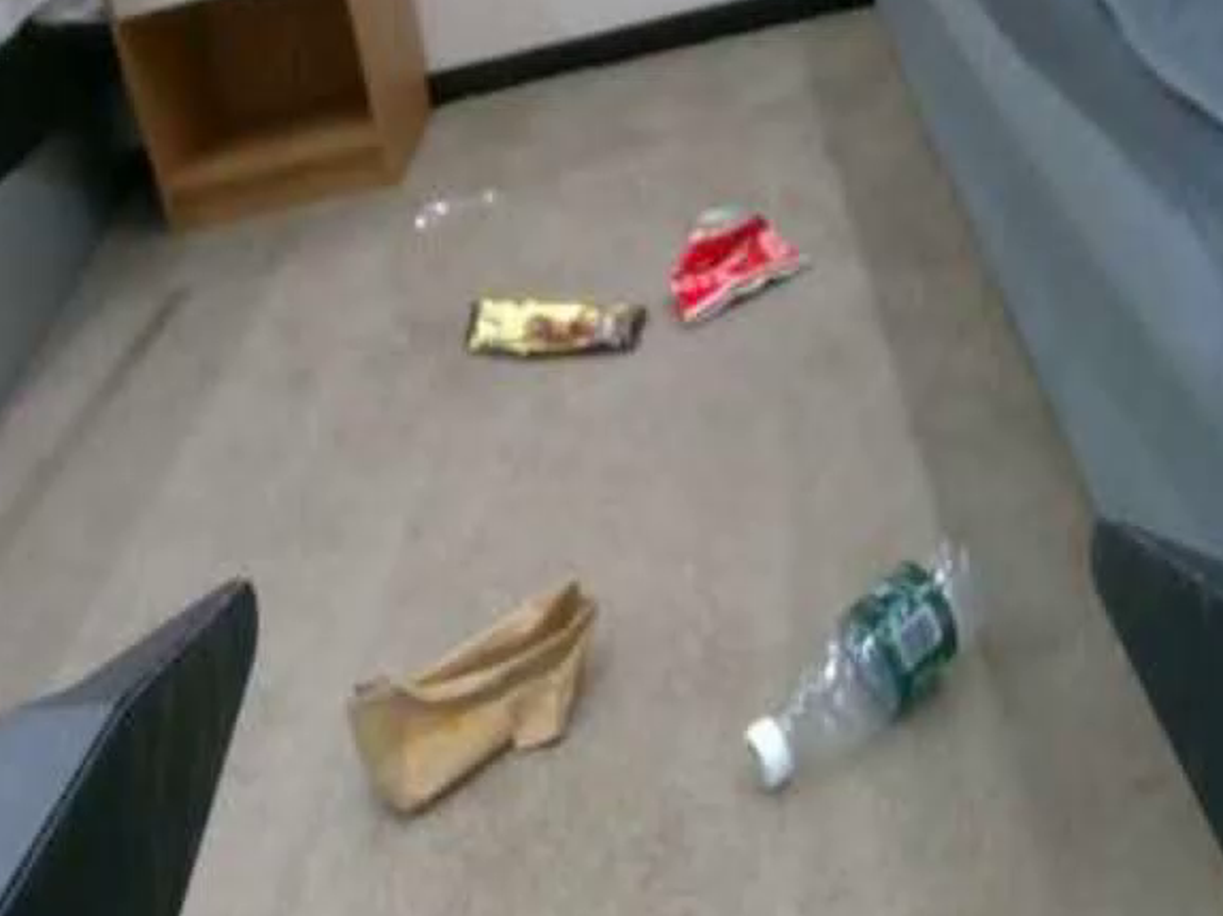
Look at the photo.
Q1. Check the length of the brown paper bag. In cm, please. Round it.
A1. 17

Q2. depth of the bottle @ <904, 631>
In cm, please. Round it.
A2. 67

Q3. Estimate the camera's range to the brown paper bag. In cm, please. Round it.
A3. 74

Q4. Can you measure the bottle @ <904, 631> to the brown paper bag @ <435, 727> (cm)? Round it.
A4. 32

